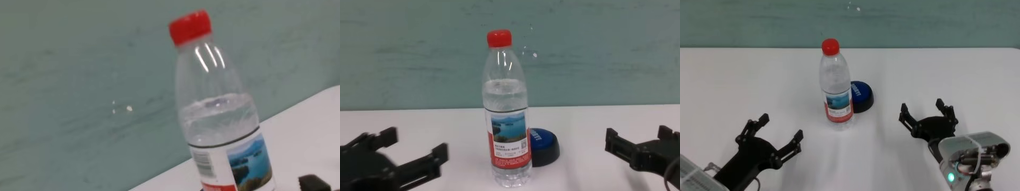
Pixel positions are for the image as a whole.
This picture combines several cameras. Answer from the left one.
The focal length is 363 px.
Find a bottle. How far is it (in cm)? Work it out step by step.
Location: (227, 139)
Endpoints: (185, 140), (257, 115)
Apparent size = √((257 - 185)² + (140 - 115)²) = 76 px
Real size ≈ 6.2 cm
Distance = focal length · real size / apparent size = 363 · 6.2 / 76 = 29.6 cm
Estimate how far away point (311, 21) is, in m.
0.727
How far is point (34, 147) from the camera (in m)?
0.518
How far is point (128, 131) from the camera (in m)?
0.582
